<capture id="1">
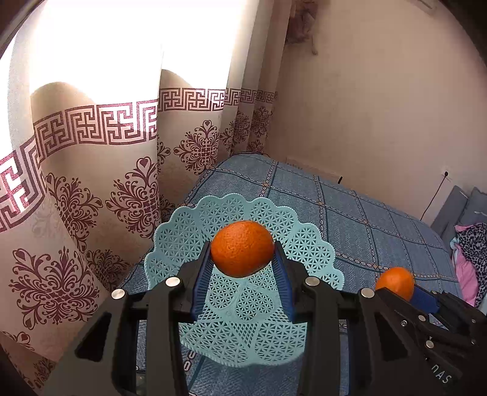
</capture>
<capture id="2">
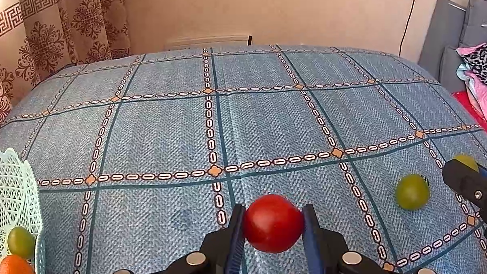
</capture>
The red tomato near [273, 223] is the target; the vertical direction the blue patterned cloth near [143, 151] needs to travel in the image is down.
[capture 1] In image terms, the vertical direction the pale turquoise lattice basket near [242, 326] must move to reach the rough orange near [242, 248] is up.
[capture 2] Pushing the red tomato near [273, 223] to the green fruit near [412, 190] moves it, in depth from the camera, farther
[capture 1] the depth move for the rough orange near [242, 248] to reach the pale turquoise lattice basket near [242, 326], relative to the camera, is farther
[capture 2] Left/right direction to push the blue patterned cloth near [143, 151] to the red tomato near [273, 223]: right.
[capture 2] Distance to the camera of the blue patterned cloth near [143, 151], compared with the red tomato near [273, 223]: farther.
